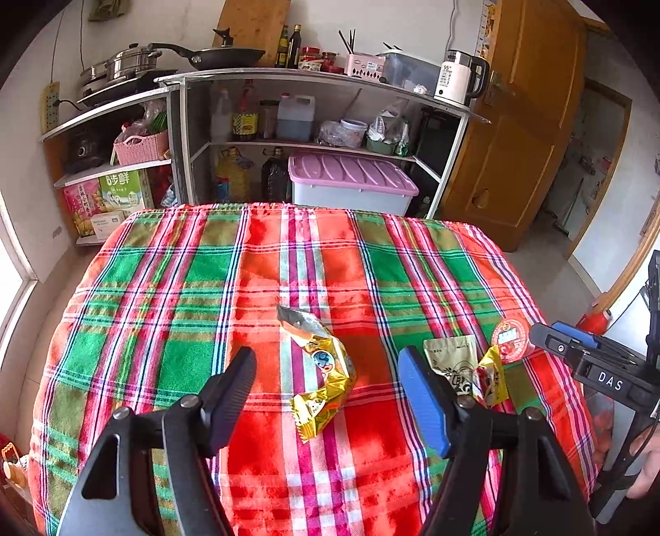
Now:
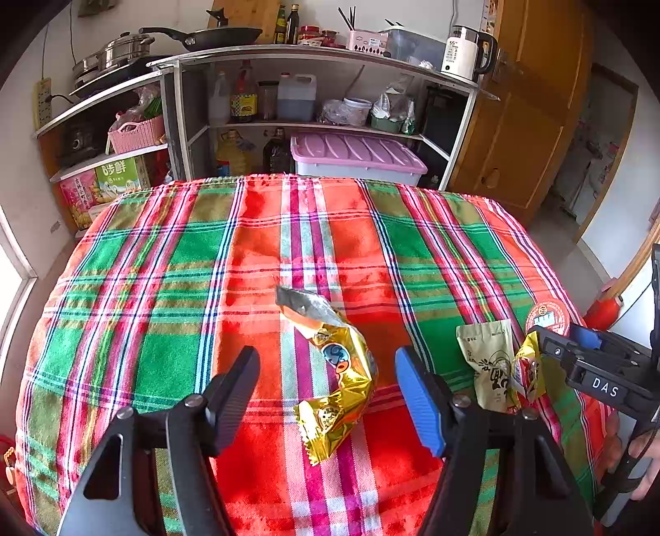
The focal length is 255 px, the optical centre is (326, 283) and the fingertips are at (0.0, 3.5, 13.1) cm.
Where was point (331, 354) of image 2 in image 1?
[319, 359]
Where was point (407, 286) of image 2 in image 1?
[385, 306]
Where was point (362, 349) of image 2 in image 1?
[342, 355]
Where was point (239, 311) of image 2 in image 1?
[246, 324]
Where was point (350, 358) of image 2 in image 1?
[334, 362]
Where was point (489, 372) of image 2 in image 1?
[451, 378]
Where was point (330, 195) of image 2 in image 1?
[323, 225]
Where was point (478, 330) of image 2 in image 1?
[444, 343]
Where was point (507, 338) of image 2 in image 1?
[471, 350]
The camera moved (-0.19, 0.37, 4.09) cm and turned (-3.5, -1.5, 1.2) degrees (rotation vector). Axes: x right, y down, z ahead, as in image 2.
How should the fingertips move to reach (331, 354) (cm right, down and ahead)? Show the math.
In image 1: (319, 359)
Lens distortion: too large to triangulate
Depth ~ 13.0 cm
Right of the camera = (x - centre x) * depth / focal length = (331 - 326) * 13.0 / 255 = 0.3 cm
Down from the camera = (y - centre y) * depth / focal length = (354 - 283) * 13.0 / 255 = 3.6 cm
From the fingertips = (right, down, depth) - fingertips = (0.3, 3.6, 13.0) - (0.0, 3.5, 13.1) = (0.3, 0.1, -0.1) cm
Would closing now pinch that exact spot? yes
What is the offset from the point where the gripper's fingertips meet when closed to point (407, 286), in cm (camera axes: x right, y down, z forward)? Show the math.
In image 1: (385, 306)
Lens distortion: too large to triangulate
Depth ~ 18.9 cm
Right of the camera ~ 6.2 cm
Down from the camera ~ 0.2 cm
From the fingertips = (right, down, depth) - fingertips = (6.2, 0.2, 18.9) - (0.0, 3.5, 13.1) = (6.2, -3.3, 5.8) cm
Would closing now pinch that exact spot? no
